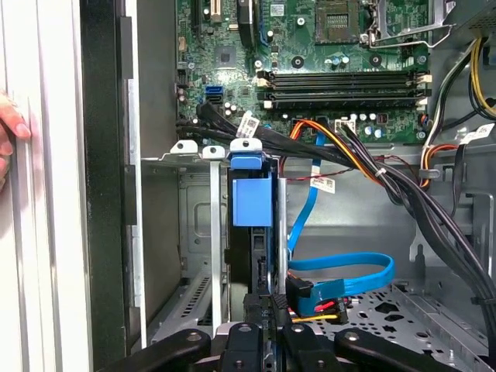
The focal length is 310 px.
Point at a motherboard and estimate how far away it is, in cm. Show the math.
Position in the image: (284, 61)
Edge pixels: (177, 72), (428, 72)
Size in the image = 428 − 177 = 251 px
Physical size ≈ 23.9 cm
Depth = focal length × physical size ÷ size in the image = 310 × 23.9 ÷ 251 = 29.5 cm
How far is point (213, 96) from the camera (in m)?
0.302
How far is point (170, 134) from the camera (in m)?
0.284
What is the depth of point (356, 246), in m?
0.324
